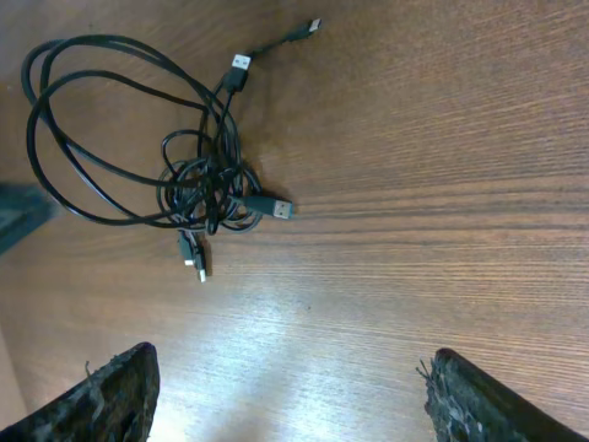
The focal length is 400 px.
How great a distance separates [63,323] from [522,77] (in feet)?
2.30

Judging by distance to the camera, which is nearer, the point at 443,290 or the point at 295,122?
the point at 443,290

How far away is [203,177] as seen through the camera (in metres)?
0.33

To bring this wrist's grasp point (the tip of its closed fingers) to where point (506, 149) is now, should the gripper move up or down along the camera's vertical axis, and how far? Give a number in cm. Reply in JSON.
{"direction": "up", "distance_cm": 7.4}

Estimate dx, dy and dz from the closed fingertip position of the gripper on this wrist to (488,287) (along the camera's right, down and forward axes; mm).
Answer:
(116, 5, 142)

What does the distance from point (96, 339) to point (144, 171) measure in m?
0.30

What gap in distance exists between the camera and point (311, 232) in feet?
1.01

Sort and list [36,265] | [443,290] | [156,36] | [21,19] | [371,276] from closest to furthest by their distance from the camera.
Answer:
[443,290]
[371,276]
[156,36]
[21,19]
[36,265]

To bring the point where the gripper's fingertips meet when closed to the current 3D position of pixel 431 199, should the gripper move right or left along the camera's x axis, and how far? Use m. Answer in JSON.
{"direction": "right", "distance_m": 0.084}

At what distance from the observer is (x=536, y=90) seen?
20.2 centimetres

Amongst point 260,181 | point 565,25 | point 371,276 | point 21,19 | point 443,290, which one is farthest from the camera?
point 21,19

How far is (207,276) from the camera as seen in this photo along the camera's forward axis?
0.39 m

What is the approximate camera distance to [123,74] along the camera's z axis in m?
0.40

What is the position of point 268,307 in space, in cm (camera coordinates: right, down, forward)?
(-2.3, 7.6, 35.3)

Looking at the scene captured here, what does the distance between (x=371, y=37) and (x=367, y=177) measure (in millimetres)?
88

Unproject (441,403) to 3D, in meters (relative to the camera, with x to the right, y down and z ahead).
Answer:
(0.033, 0.041, 0.088)

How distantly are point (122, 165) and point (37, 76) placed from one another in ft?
0.67

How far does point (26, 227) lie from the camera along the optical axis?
27.0 cm

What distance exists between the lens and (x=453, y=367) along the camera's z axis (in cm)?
8.2

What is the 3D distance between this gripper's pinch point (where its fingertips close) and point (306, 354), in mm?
255

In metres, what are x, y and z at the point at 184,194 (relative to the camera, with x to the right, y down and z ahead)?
(-0.096, -0.023, 0.351)

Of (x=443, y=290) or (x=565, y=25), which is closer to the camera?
(x=565, y=25)

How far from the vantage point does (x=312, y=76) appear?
10.91 inches

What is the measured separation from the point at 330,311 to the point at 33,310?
63.9 cm

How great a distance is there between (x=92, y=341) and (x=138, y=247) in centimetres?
23.2

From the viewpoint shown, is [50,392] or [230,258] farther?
[50,392]

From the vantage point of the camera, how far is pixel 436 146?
0.780ft
